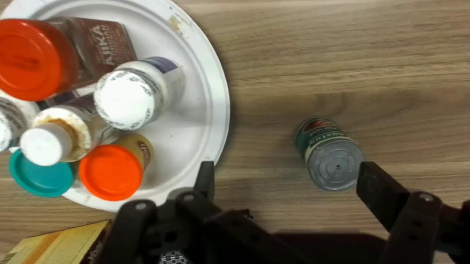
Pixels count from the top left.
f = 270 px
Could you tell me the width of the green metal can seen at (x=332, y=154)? 3.9 cm
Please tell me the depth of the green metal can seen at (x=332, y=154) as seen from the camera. 20.5 cm
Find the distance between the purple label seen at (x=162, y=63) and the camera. 21.2 cm
